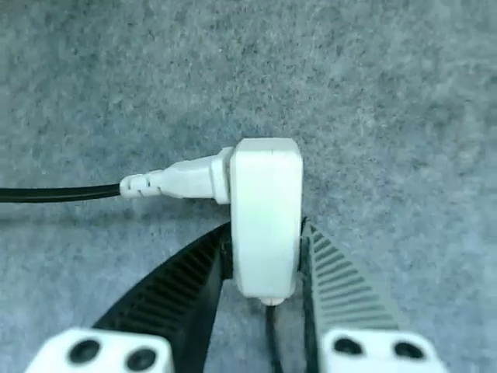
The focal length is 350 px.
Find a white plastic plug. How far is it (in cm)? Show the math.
Position in the image: (266, 166)
Opposite edges: (231, 221), (300, 221)
Size in pixels = 300 − 231 = 69 px
Physical size ≈ 2.2 cm
Depth = focal length × physical size ÷ size in pixels = 350 × 2.2 ÷ 69 = 11.2 cm
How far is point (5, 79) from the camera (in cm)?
16.3
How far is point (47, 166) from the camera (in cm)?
16.1
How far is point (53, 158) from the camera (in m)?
0.160
